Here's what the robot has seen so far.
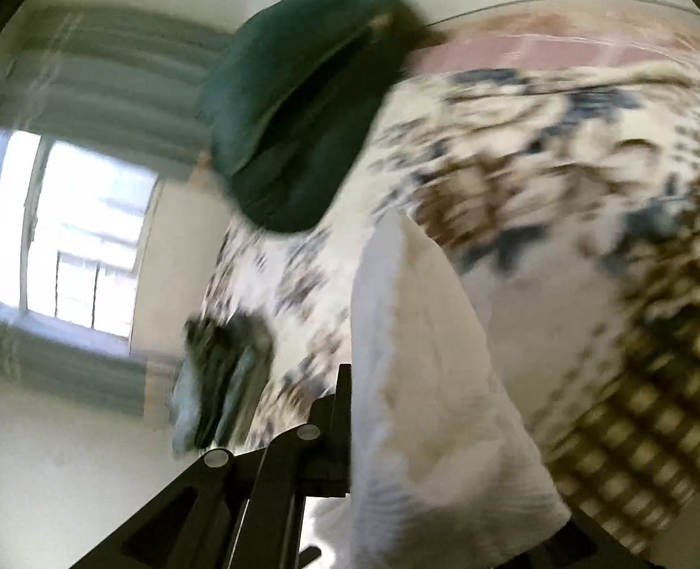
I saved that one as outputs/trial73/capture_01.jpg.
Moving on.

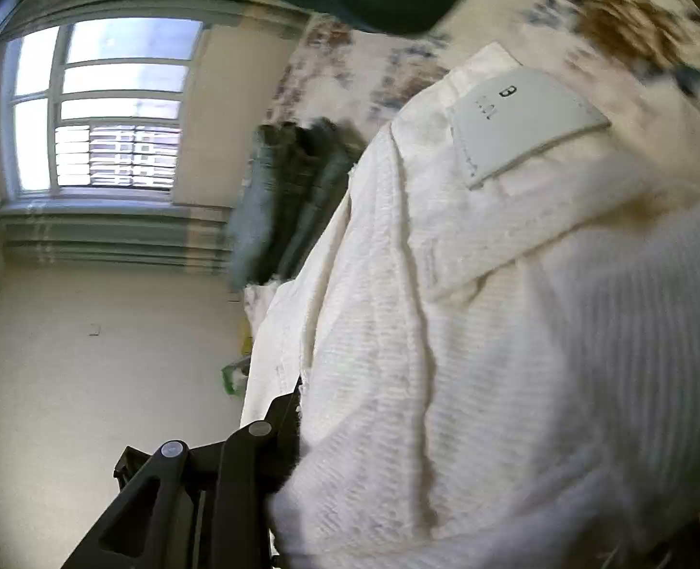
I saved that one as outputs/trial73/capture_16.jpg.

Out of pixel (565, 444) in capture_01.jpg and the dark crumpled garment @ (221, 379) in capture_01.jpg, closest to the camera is pixel (565, 444) in capture_01.jpg.
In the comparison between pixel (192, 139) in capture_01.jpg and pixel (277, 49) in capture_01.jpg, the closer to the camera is pixel (277, 49) in capture_01.jpg.
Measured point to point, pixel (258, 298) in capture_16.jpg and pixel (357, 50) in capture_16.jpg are 83.7 cm apart.
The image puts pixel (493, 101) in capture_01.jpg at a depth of 27.2 cm.
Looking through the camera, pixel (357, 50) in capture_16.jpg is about 52.8 cm away.
